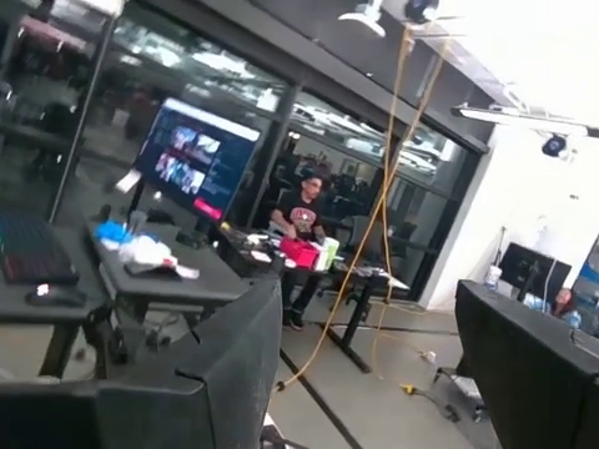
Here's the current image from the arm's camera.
**hey which is further back, the spot at (97, 87) or the spot at (167, 281)
Reply in plain English.**
In terms of distance to the camera, between the spot at (97, 87) and the spot at (167, 281) the larger belongs to the spot at (97, 87).

**If you stretched a string from the spot at (398, 323) straight to the spot at (97, 87), how long would it be? Reply in plain English.**
As the crow flies, the spot at (398, 323) to the spot at (97, 87) is 3.94 m.

**the spot at (575, 222) vs the spot at (9, 183), which is further away
Reply in plain English.**
Comparing the spot at (575, 222) with the spot at (9, 183), the object at greater depth is the spot at (575, 222).

**From where this photo was taken, how far away is the spot at (398, 323)? Reply in plain English.**
In camera coordinates, the spot at (398, 323) has a depth of 4.84 m.

